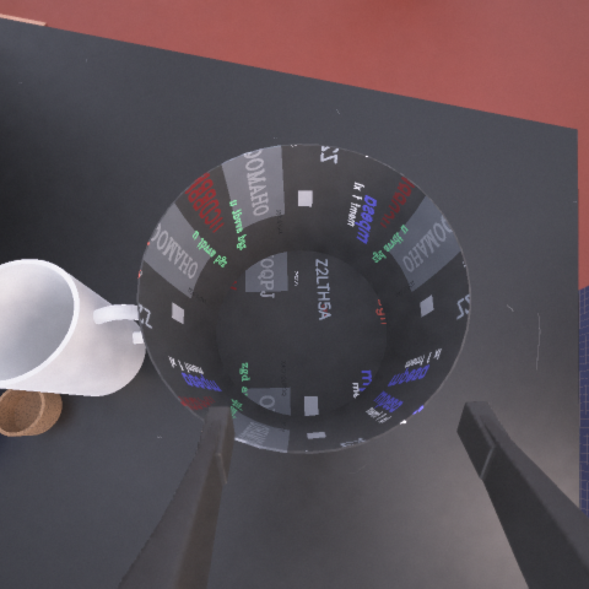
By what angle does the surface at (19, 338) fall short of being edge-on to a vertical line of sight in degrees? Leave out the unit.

2

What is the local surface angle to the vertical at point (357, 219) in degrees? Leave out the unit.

10

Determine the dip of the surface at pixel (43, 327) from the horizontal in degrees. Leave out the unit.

88

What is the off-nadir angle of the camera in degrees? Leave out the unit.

21

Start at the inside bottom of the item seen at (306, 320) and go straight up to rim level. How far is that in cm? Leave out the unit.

11.9

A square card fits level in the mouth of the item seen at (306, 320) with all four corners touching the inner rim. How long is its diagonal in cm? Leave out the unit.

19.3

